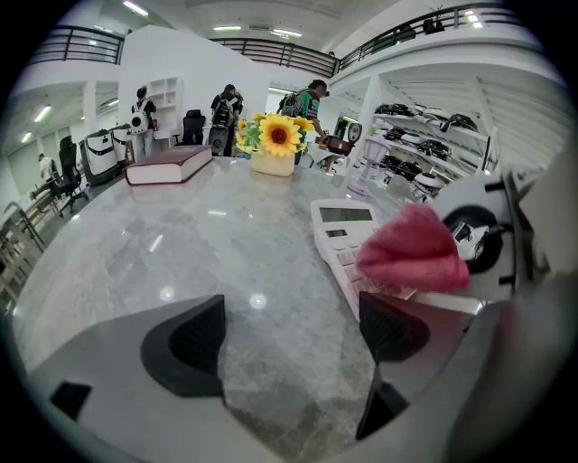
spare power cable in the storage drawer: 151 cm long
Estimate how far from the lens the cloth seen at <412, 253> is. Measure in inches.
3.1 inches
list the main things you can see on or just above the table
I can see a dark red book, a pot of sunflowers, a white calculator and a pink cloth.
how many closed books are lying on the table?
There is one book on the table.
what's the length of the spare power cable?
The spare power cable is 151 cm long.
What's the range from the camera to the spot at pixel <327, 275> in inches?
5.6 inches
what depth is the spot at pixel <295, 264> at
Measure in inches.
5.7 inches
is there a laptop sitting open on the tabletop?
No, there isn't.
